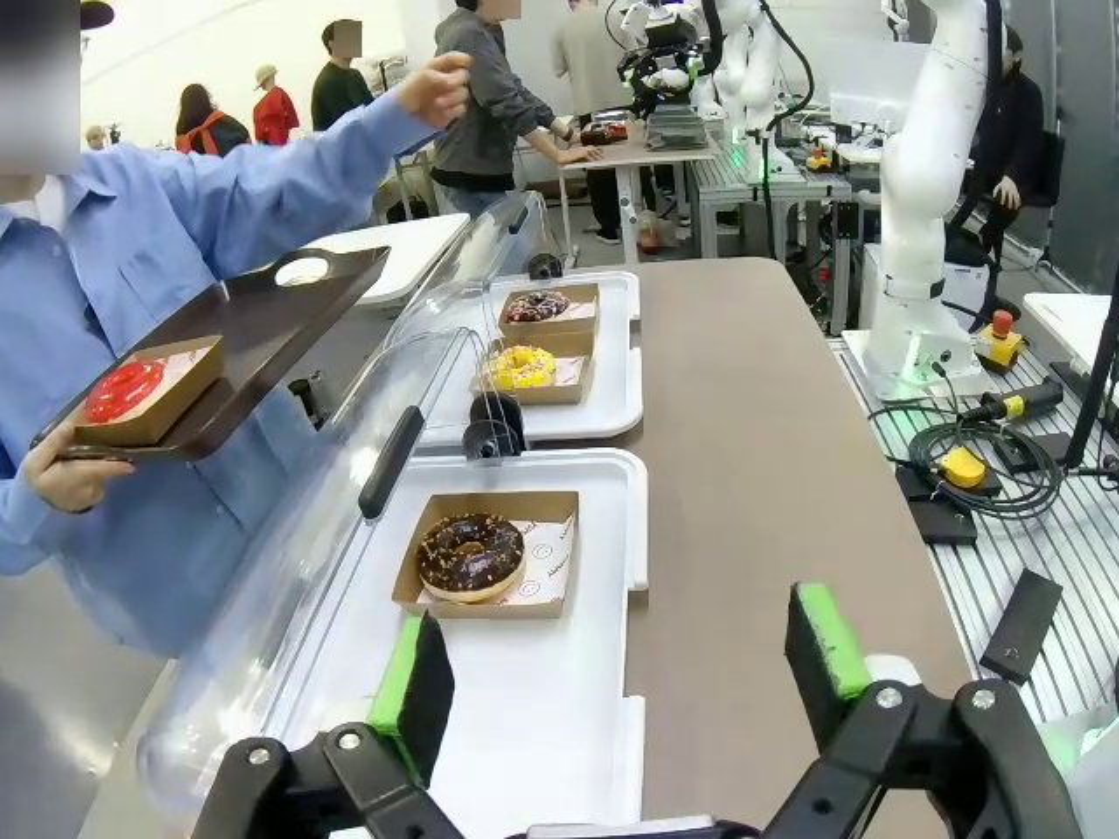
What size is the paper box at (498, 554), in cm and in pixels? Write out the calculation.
Physical size: about 14.6 cm
Opposite edges: (404, 554), (576, 554)
Size in the image = 576 - 404 = 172 px
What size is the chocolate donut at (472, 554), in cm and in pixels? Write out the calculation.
Physical size: about 8.7 cm
Opposite edges: (418, 558), (521, 558)
Size in the image = 521 - 418 = 103 px
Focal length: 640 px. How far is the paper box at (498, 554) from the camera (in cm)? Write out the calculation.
Depth = focal length * physical size / size in the image = 640 * 14.6 / 172 = 54.3 cm
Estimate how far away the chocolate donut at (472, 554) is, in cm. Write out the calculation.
Depth = focal length * physical size / size in the image = 640 * 8.7 / 103 = 54.1 cm
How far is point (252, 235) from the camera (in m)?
0.65
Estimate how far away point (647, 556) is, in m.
0.53
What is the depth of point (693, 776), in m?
0.36
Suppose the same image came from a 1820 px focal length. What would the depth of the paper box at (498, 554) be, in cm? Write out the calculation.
Depth = focal length * physical size / size in the image = 1820 * 14.6 / 172 = 154.5 cm
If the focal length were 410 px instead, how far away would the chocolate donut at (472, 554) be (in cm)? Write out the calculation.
Depth = focal length * physical size / size in the image = 410 * 8.7 / 103 = 34.6 cm
